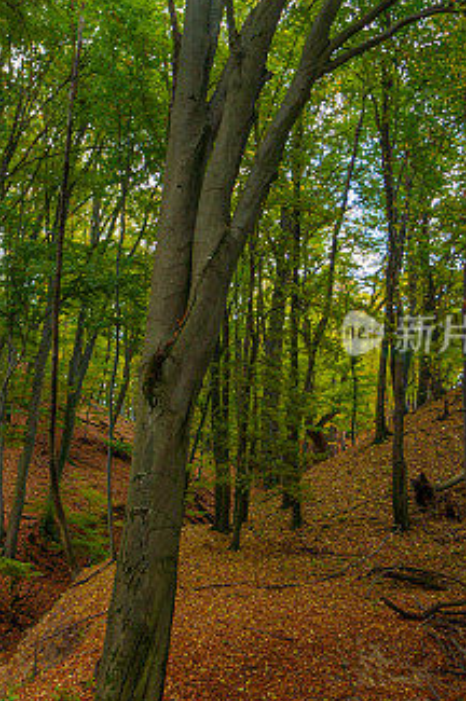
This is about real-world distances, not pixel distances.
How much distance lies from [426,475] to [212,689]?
27.9 feet

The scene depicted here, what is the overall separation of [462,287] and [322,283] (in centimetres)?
442

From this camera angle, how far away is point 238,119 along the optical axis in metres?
5.15

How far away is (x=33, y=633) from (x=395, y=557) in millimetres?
5236

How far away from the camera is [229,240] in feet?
16.5

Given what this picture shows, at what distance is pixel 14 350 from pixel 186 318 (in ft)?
29.8

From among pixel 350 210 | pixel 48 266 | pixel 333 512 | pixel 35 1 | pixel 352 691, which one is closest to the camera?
pixel 352 691

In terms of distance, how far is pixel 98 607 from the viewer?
8.89 m

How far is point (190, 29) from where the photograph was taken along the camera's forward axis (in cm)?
560

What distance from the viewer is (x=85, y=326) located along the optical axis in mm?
12557

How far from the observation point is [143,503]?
4.72m

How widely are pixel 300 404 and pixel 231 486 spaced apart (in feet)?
5.65

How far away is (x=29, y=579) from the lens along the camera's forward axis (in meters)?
12.1

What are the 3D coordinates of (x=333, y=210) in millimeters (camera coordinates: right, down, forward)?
(2063, -3085, 16243)

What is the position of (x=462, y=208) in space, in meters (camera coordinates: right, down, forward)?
(2.48, -1.60, 8.55)

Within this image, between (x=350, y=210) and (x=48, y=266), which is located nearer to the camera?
(x=48, y=266)

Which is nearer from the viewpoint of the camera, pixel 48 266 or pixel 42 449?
pixel 48 266

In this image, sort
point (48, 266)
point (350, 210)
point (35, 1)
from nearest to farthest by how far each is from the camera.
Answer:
1. point (35, 1)
2. point (48, 266)
3. point (350, 210)

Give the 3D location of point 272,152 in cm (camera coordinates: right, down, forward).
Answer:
(25, -140, 513)

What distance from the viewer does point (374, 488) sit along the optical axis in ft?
48.0

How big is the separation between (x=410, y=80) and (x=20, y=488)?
28.4 ft

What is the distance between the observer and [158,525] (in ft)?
15.4

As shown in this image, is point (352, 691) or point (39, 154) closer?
point (352, 691)
